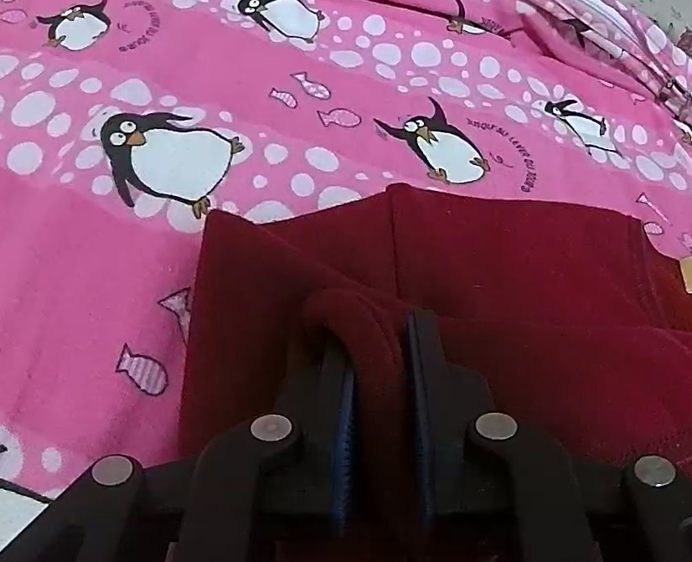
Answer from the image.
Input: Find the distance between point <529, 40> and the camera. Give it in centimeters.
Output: 30.0
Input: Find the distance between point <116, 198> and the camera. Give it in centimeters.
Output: 15.3
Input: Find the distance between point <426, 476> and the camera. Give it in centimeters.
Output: 7.7
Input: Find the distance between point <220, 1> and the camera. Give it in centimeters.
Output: 25.8
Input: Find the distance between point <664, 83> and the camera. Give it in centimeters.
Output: 29.3
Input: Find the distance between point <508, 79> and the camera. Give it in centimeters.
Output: 27.8
